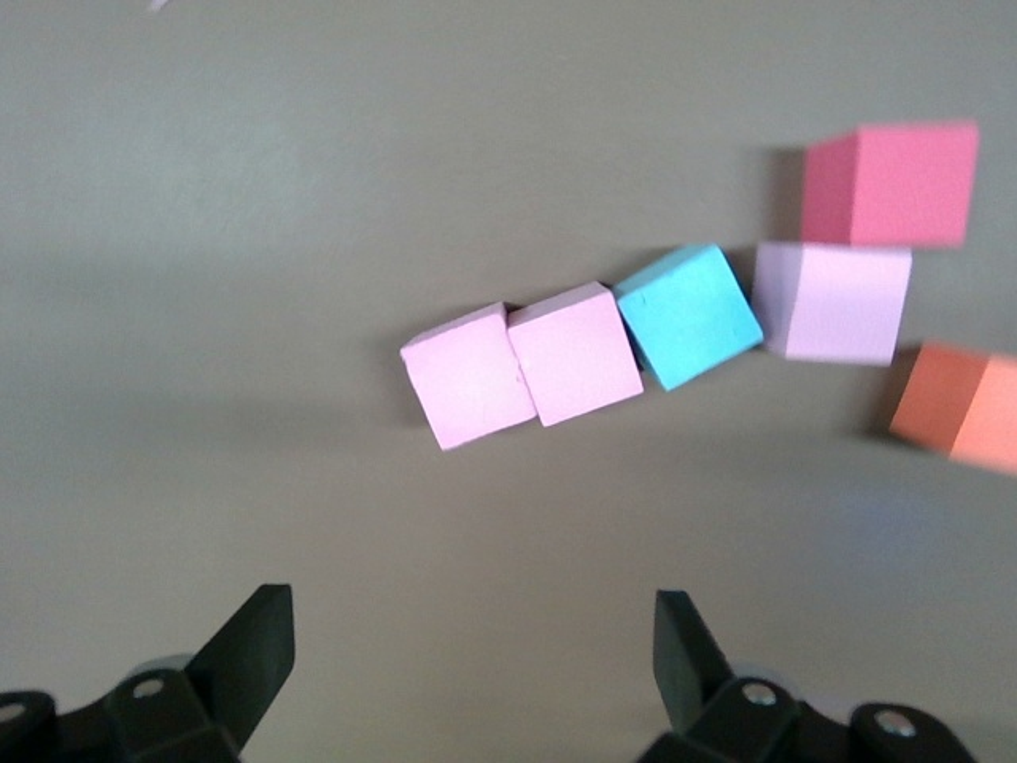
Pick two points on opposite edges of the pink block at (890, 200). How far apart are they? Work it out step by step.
Physical size ≈ 6.0 cm
Opposite edges: (890, 124), (890, 244)
Size in pixels = 244 - 124 = 120 px
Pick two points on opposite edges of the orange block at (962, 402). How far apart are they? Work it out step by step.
Physical size ≈ 6.4 cm
Opposite edges: (951, 457), (973, 349)
Size in pixels = sqrt((973 - 951)^2 + (457 - 349)^2) = 110 px
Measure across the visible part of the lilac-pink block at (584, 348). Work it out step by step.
Physical size ≈ 5.9 cm
Opposite edges: (523, 371), (625, 334)
Size in pixels = sqrt((625 - 523)^2 + (371 - 334)^2) = 109 px
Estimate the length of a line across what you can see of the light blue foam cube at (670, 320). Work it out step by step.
Physical size ≈ 6.3 cm
Opposite edges: (632, 340), (737, 287)
Size in pixels = sqrt((737 - 632)^2 + (340 - 287)^2) = 118 px
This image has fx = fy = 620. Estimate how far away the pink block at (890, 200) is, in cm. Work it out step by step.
Distance = focal length * physical size / size in pixels = 620 * 6.0 / 120 = 31.0 cm
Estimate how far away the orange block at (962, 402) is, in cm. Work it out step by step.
Distance = focal length * physical size / size in pixels = 620 * 6.4 / 110 = 36.1 cm
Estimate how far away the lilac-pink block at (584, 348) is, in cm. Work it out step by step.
Distance = focal length * physical size / size in pixels = 620 * 5.9 / 109 = 33.6 cm
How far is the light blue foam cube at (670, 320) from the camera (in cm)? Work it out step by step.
Distance = focal length * physical size / size in pixels = 620 * 6.3 / 118 = 33.1 cm
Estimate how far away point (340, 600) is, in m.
0.446
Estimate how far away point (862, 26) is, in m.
0.356
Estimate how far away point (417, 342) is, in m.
0.343
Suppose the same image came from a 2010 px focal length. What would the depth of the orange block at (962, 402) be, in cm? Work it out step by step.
Distance = focal length * physical size / size in pixels = 2010 * 6.4 / 110 = 116.9 cm
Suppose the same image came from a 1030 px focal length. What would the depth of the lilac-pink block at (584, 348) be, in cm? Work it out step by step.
Distance = focal length * physical size / size in pixels = 1030 * 5.9 / 109 = 55.8 cm
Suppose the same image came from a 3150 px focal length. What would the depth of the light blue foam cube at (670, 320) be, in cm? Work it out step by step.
Distance = focal length * physical size / size in pixels = 3150 * 6.3 / 118 = 168.2 cm
